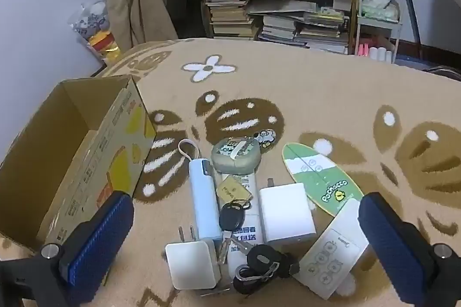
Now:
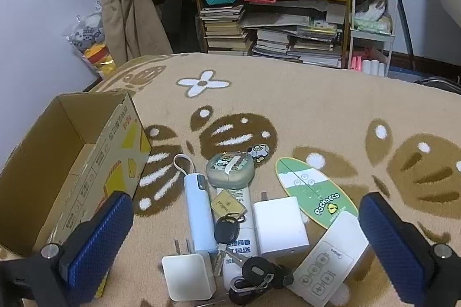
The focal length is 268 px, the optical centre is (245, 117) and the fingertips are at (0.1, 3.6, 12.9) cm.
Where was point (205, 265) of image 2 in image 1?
[209, 253]
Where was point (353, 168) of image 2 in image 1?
[361, 155]
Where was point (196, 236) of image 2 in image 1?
[200, 223]
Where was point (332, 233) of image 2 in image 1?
[339, 221]
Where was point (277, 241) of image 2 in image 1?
[283, 229]
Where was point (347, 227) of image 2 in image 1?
[355, 215]
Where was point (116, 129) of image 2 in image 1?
[120, 114]
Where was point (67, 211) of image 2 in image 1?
[69, 197]
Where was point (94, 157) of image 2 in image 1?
[97, 143]
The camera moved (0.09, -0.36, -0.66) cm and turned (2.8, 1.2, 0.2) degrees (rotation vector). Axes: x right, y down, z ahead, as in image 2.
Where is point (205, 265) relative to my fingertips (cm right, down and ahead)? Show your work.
In image 1: (209, 253)
Lens distortion: too large to triangulate
Estimated depth ≈ 22.5 cm
Right of the camera ≈ -3.9 cm
Down from the camera ≈ 14.2 cm
Offset = (right, down, depth) - fingertips = (-3.9, 14.2, 22.5) - (0.1, 3.6, 12.9) = (-4.0, 10.6, 9.6) cm
Would closing now pinch that exact spot? no
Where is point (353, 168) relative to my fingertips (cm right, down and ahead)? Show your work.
In image 1: (361, 155)
Lens distortion: small
With the camera's turn undone = (361, 155) rotated by (-2.8, -1.2, -0.2) degrees = (355, 168)
Disparity in x = 355 - 353 = 2 px, too small to triangulate
Estimated depth ≈ 33.5 cm
Right of the camera ≈ 14.4 cm
Down from the camera ≈ 6.9 cm
Offset = (right, down, depth) - fingertips = (14.4, 6.9, 33.5) - (0.1, 3.6, 12.9) = (14.3, 3.3, 20.6) cm
Would closing now pinch that exact spot? no
